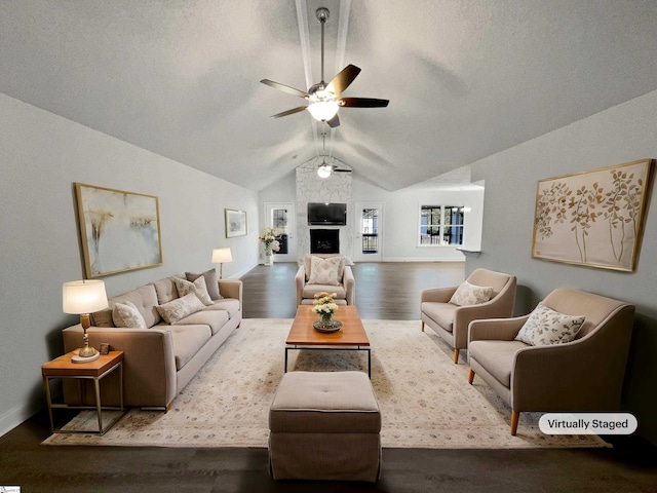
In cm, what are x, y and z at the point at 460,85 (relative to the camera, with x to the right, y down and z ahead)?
(133, -161, 274)

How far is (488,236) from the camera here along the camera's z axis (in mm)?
4184

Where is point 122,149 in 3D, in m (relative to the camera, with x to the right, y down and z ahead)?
(-2.39, -1.13, 3.17)

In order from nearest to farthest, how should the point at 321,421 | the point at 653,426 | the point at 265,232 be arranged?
the point at 321,421
the point at 653,426
the point at 265,232

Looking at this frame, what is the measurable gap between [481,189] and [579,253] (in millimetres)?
7547

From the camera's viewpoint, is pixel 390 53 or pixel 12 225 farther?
pixel 390 53

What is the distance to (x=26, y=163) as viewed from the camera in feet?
7.03

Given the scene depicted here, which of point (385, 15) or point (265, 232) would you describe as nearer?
point (385, 15)

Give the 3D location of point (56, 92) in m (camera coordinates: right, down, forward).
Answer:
(-2.17, -1.23, 2.18)

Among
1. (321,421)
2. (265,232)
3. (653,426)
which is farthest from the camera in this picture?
(265,232)

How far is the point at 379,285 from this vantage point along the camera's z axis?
670 cm

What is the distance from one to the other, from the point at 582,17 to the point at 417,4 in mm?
1036

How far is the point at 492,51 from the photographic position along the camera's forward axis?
218cm

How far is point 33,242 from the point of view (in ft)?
7.24

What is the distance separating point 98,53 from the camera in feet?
6.70

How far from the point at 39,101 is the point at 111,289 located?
5.97 feet

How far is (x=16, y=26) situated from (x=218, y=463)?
9.97 feet

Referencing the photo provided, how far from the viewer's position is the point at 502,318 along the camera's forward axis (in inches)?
117

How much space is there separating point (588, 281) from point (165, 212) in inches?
201

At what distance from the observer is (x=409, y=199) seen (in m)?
9.96

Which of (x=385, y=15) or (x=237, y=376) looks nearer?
(x=385, y=15)

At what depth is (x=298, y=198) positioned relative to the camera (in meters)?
9.29

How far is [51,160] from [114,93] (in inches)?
31.0
